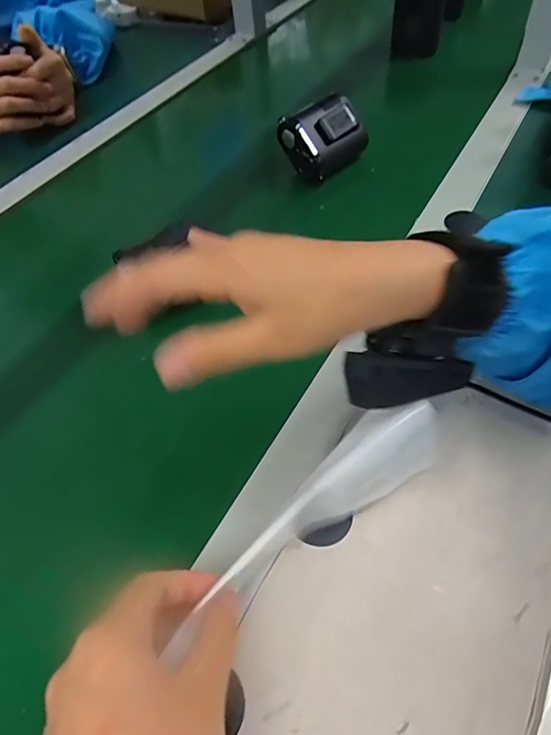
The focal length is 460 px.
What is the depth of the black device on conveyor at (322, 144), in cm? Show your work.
Endpoints: (287, 156), (357, 117)
Actual size ≈ 8.3 cm
Size in the image = √((357 - 287)² + (156 - 117)²) = 80 px
Depth = focal length × actual size / size in the image = 460 × 8.3 / 80 = 47.7 cm
